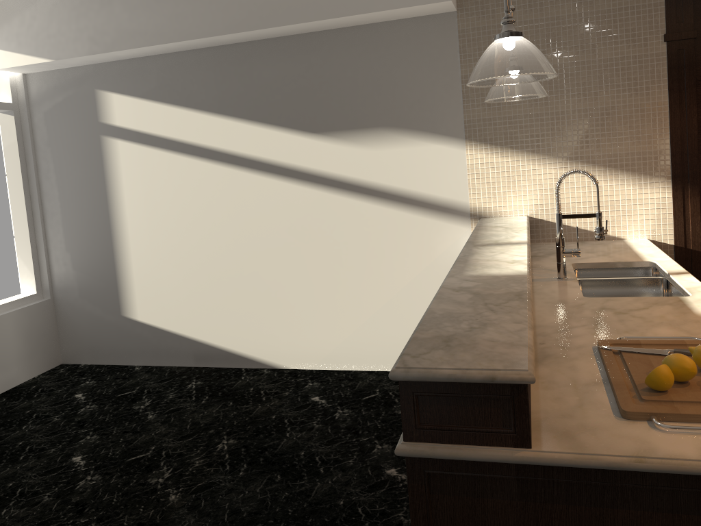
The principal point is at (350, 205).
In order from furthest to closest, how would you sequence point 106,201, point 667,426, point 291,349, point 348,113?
point 106,201
point 291,349
point 348,113
point 667,426

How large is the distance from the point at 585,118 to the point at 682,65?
626 mm

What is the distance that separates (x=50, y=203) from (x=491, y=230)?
3.72 m

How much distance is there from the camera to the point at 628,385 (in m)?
1.61

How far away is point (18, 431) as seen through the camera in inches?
153

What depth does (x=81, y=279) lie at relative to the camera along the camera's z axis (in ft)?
16.7

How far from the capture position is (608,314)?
2300 mm

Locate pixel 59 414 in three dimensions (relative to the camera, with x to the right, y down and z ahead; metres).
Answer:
(-1.99, 1.42, 4.13)

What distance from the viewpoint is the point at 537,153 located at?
13.0ft

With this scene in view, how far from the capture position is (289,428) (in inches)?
142

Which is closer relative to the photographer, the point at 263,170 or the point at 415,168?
the point at 415,168

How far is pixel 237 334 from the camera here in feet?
15.6

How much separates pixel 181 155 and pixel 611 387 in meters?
3.79

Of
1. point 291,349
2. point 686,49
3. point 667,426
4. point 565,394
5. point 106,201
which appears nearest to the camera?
point 667,426

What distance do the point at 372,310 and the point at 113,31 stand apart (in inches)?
109

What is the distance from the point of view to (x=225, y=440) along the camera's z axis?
11.6 feet

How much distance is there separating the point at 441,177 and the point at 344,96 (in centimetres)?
90

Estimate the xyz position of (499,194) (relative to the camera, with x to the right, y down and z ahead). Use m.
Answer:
(1.00, -0.07, 4.07)

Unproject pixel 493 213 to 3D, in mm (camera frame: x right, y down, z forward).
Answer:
(971, 51, 4093)

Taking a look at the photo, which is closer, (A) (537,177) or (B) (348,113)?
(A) (537,177)

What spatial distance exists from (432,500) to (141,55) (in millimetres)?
4150

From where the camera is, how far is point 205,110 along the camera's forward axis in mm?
4619

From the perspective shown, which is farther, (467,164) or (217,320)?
(217,320)
